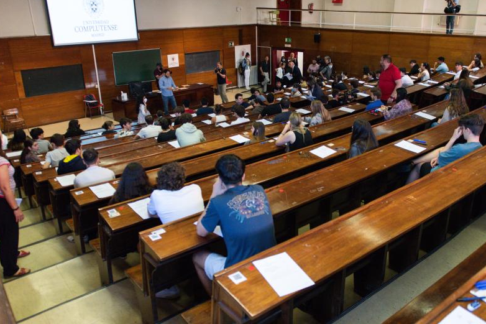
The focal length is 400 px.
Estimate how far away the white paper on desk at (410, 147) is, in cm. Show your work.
Edge pixels: (397, 141), (424, 150)
Real size ≈ 31.5 cm
Size in the image = sqrt((424 - 397)^2 + (150 - 141)^2) = 28 px
Distance from the camera = focal length * real size / size in the image = 400 * 31.5 / 28 = 450.0 cm
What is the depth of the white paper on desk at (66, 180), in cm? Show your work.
Edge pixels: (55, 179), (75, 176)
Real size ≈ 23.6 cm
Size in the image = sqrt((75 - 55)^2 + (179 - 176)^2) = 20 px
Distance from the camera = focal length * real size / size in the image = 400 * 23.6 / 20 = 472.0 cm
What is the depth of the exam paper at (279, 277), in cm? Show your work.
Edge pixels: (252, 263), (314, 283)
Real size ≈ 36.8 cm
Size in the image = sqrt((314 - 252)^2 + (283 - 263)^2) = 65 px
Distance from the camera = focal length * real size / size in the image = 400 * 36.8 / 65 = 226.5 cm
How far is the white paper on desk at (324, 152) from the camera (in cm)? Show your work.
Edge pixels: (309, 151), (336, 151)
Real size ≈ 31.2 cm
Size in the image = 336 - 309 = 27 px
Distance from the camera = focal length * real size / size in the image = 400 * 31.2 / 27 = 462.2 cm
